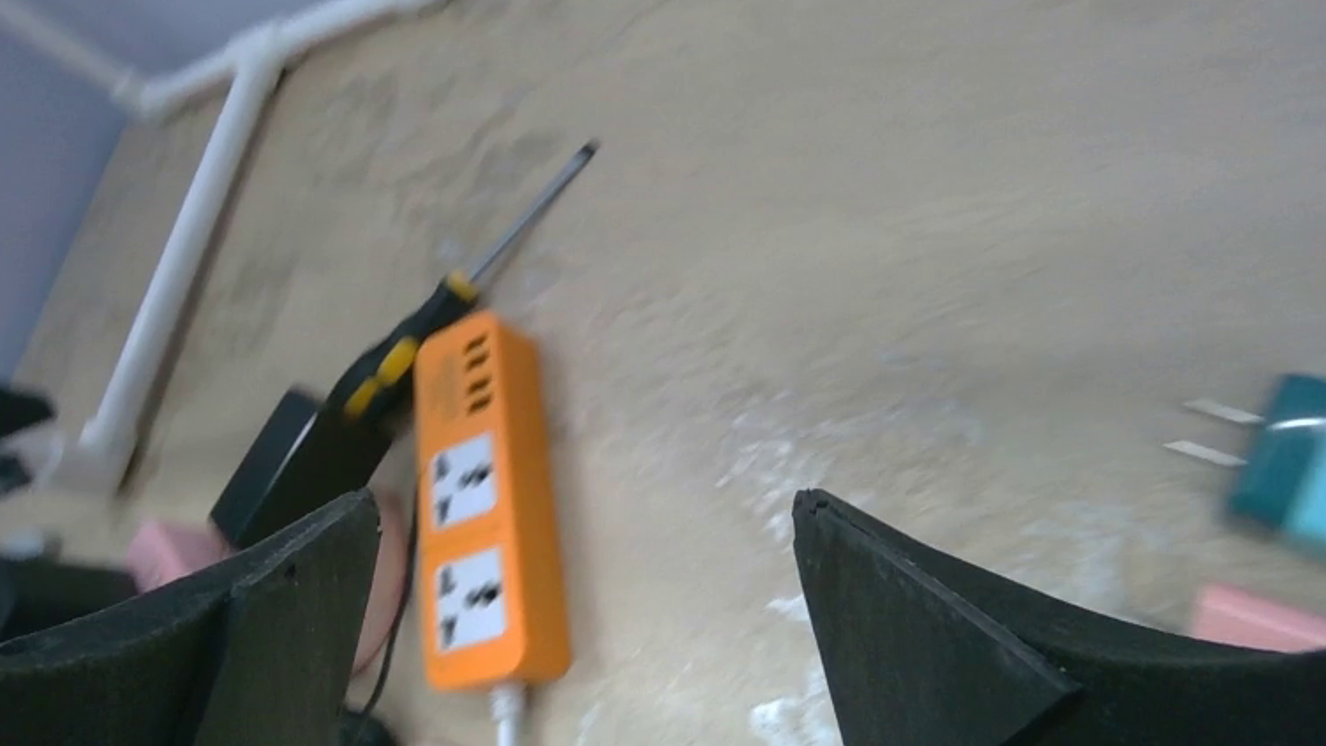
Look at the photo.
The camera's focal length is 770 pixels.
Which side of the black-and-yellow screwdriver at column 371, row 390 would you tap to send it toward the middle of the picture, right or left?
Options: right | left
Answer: left
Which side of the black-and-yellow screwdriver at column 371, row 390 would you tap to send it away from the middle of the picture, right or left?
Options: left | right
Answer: right
